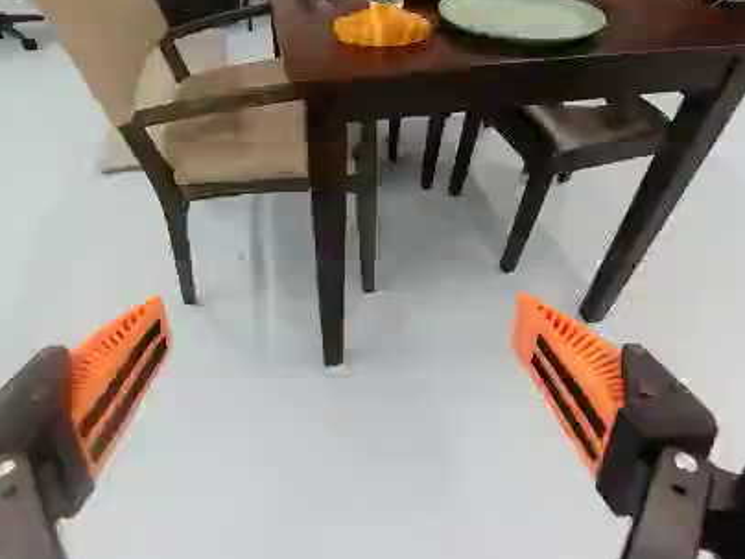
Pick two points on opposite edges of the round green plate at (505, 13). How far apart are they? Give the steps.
Real size ≈ 25.2 cm
Edges: (439, 4), (602, 27)
Size in the image = √((602 - 439)² + (27 - 4)²) = 165 px
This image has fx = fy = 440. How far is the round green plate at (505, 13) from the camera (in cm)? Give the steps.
Depth = focal length × real size / size in the image = 440 × 25.2 / 165 = 67.2 cm
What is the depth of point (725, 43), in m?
0.65
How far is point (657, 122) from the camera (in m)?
1.06
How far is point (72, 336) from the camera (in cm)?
109.5
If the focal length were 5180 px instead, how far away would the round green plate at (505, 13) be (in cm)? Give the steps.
Depth = focal length × real size / size in the image = 5180 × 25.2 / 165 = 791.1 cm
